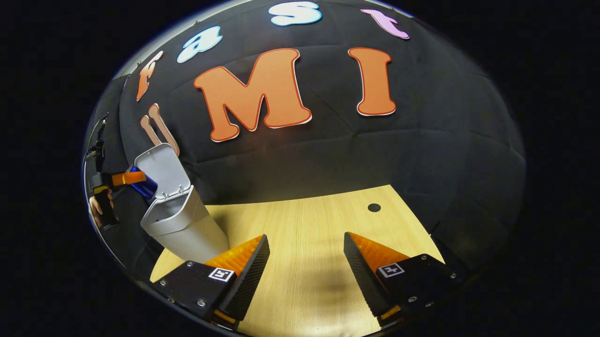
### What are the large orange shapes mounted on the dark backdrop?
They are decorative capital letters, an M and an I.

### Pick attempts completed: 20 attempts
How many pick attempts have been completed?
A total of 20 pick attempts have been completed.

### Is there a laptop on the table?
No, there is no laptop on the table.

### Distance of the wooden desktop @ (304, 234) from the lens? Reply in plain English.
481 millimeters or so.

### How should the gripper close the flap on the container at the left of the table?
The gripper should push the raised flap gently down from behind, taking care not to tip the container over.

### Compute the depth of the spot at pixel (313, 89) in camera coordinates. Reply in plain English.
It's roughly 392 millimeters from the lens.

